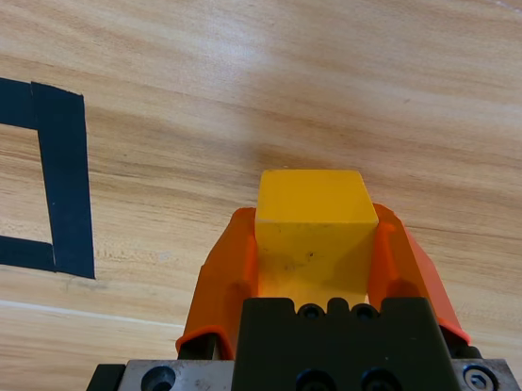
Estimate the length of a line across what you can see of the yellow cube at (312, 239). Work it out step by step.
Physical size ≈ 3.9 cm
Opposite edges: (256, 239), (373, 239)
Size in the image = 373 − 256 = 117 px
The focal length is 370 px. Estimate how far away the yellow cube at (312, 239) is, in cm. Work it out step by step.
Depth = focal length × physical size ÷ size in the image = 370 × 3.9 ÷ 117 = 12.3 cm
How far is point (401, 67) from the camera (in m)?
0.14
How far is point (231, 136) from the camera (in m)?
0.16
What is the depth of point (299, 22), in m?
0.13
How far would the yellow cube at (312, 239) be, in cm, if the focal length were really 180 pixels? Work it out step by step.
Depth = focal length × physical size ÷ size in the image = 180 × 3.9 ÷ 117 = 6.0 cm
